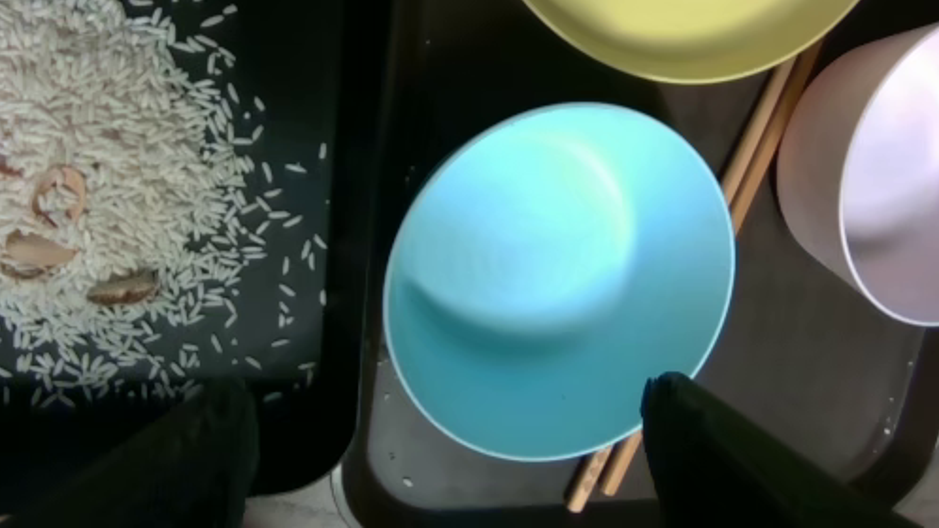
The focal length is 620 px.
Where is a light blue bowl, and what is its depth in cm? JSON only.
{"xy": [560, 270], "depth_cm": 24.3}
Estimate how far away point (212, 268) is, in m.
0.211
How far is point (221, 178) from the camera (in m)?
0.206
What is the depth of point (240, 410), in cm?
9.4
